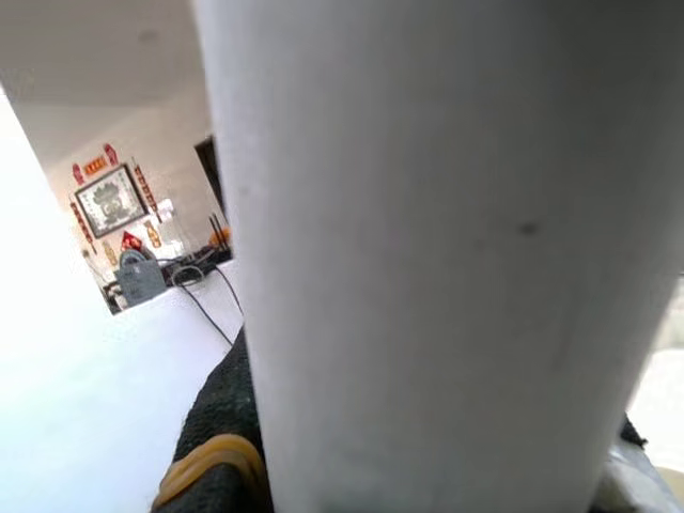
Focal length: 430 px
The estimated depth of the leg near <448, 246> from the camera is 0.049 m.
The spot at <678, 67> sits 0.044 m from the camera.
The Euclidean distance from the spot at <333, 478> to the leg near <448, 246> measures 0.039 m.
